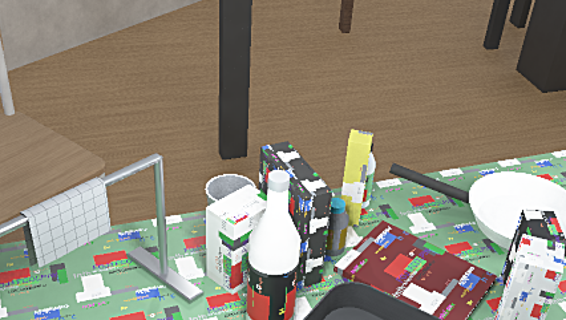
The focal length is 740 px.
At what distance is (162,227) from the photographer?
4.002 ft

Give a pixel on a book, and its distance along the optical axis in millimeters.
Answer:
(416,272), 1307 millimeters

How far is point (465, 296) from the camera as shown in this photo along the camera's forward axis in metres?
1.262

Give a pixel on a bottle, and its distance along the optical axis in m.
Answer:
[336,229], 1.316 m

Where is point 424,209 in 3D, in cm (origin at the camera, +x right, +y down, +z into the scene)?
(28.8, 9.9, 148.7)

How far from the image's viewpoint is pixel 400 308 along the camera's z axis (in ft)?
3.902

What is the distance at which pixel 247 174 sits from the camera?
296.2cm

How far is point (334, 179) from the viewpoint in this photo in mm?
2968

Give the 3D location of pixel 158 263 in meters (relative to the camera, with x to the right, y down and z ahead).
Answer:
(-0.210, 0.179, 1.299)

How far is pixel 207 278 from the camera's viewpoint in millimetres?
1292

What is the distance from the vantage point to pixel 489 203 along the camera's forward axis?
4.949 ft

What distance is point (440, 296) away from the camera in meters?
1.259
